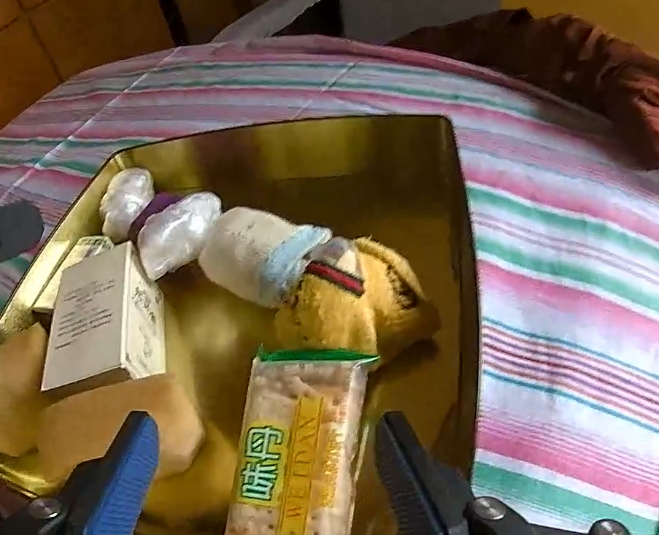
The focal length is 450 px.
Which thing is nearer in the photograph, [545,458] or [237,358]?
[545,458]

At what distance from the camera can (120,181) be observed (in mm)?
330

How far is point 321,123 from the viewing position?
0.309 meters

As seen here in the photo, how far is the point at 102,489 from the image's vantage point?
7.2 cm

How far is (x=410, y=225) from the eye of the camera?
294 mm

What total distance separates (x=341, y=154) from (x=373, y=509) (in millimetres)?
240

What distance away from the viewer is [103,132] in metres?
0.497

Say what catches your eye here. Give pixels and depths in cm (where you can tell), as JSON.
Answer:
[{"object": "cracker pack", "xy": [298, 468], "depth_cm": 16.4}, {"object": "brown garment", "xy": [641, 89]}, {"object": "striped cloth", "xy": [604, 410], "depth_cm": 19.2}]

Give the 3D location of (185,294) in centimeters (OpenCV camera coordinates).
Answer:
(-9.5, 1.7, 28.5)

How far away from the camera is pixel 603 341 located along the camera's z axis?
0.217m

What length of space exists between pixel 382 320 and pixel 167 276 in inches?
6.55

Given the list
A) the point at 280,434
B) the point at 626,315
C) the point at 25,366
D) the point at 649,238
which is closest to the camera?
the point at 280,434

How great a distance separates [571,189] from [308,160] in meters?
0.201

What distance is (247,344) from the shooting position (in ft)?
0.824

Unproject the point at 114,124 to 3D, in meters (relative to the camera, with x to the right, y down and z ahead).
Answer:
(-0.267, -0.188, 0.505)

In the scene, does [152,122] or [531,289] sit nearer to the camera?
[531,289]

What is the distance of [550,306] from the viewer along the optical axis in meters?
0.238

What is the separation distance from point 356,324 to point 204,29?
1312 mm
